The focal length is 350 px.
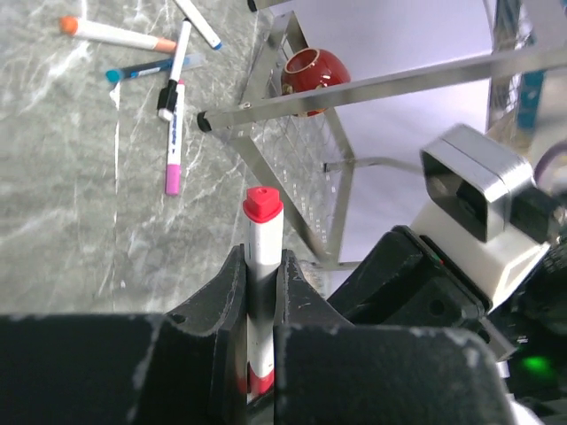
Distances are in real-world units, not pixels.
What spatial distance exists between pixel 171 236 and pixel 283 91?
12.62 inches

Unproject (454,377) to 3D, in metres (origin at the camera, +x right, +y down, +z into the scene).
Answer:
(0.016, 0.015, 0.031)

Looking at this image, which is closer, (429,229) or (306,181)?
(429,229)

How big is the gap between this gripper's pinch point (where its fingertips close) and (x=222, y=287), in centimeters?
5.3

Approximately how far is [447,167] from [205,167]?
0.305 metres

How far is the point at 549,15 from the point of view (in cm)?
30.7

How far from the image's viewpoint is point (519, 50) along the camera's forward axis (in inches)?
11.41

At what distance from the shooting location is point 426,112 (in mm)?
796

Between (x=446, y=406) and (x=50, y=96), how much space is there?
0.974 ft

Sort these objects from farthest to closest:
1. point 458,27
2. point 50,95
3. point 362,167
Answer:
1. point 362,167
2. point 458,27
3. point 50,95

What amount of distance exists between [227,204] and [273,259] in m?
0.331

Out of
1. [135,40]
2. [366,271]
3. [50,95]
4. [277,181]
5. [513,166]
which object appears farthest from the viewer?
[277,181]

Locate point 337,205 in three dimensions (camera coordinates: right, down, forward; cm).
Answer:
(11.7, -1.9, 74.2)

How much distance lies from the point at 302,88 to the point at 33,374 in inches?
21.20

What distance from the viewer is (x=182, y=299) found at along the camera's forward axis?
1.153 ft

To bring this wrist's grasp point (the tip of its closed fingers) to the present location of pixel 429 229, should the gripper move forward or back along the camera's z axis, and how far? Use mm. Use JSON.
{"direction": "forward", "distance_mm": 34}

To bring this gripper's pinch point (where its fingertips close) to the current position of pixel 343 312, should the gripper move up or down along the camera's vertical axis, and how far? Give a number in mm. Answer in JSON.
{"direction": "down", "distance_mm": 32}

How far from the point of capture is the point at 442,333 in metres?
0.034

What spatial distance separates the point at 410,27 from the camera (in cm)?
69.0

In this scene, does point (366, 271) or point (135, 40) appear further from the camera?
point (135, 40)

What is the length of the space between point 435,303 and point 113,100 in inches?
11.34

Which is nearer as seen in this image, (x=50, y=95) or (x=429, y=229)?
(x=429, y=229)

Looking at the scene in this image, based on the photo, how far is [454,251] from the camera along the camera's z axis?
0.170 meters

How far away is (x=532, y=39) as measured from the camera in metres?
0.306

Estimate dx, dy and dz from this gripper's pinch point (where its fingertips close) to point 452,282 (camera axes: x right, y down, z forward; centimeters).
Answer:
(8.2, 1.3, 0.6)

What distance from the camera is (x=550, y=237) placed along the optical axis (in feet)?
0.467

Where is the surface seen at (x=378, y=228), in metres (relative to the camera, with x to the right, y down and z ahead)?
(0.228, 0.033, 0.820)
